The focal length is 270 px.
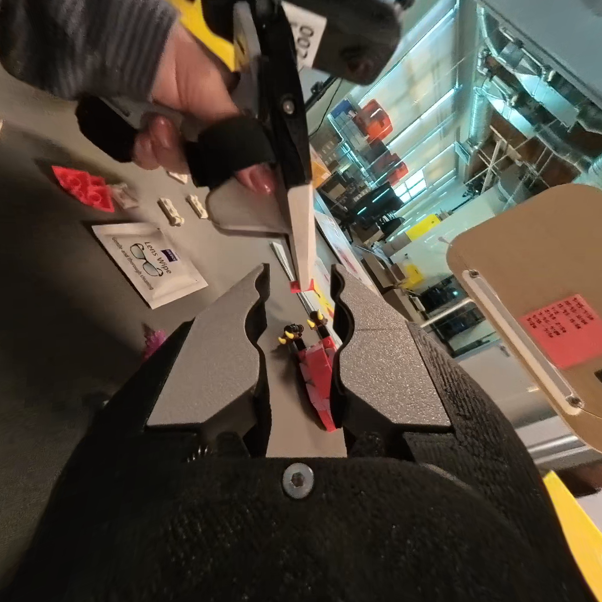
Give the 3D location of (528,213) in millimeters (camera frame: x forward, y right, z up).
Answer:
(422, 357, 139)

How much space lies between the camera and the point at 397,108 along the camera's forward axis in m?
4.46

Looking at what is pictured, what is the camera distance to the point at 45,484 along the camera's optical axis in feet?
0.29

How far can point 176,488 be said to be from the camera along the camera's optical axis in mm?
51

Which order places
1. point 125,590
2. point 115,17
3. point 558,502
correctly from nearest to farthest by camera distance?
point 125,590
point 115,17
point 558,502

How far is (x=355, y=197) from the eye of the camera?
4651 mm

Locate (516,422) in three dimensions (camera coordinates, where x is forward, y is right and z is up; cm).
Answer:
(338.4, 262.6, -147.0)

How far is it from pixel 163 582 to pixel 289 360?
0.18 meters

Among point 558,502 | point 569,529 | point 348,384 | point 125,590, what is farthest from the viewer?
point 558,502

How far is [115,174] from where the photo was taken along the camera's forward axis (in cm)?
18.4

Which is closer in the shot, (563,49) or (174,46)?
(174,46)

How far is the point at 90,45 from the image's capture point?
0.11 m

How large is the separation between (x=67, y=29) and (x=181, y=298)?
0.419 ft

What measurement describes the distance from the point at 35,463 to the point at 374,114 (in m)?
4.60

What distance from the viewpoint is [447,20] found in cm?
342.4

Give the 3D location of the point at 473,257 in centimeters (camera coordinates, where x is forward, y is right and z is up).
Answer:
(43.0, 27.5, 7.0)

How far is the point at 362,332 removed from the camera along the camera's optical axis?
0.09 metres

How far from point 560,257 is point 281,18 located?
473 mm

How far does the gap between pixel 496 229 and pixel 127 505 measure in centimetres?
53.4

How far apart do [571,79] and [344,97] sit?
2.09 m

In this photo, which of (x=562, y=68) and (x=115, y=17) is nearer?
(x=115, y=17)

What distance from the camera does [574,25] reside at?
6.641ft

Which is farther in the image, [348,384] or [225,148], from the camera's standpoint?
[225,148]
